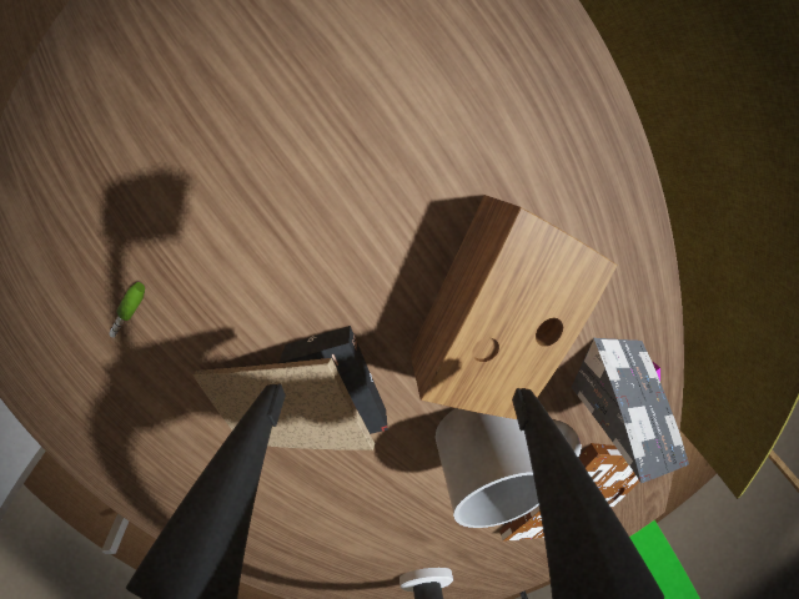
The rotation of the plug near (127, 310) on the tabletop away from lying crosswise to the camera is 38°.
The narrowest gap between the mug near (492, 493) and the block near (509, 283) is 0.9 inches.
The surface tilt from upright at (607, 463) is 89°.
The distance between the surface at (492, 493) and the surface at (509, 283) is 7.4 inches.
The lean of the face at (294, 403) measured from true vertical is 75°.
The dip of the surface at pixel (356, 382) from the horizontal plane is 1°.
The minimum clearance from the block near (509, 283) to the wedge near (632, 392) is 2.7 inches.
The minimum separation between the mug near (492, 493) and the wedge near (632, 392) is 0.7 inches.
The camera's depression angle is 65°.
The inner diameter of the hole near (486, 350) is 0.6 inches.
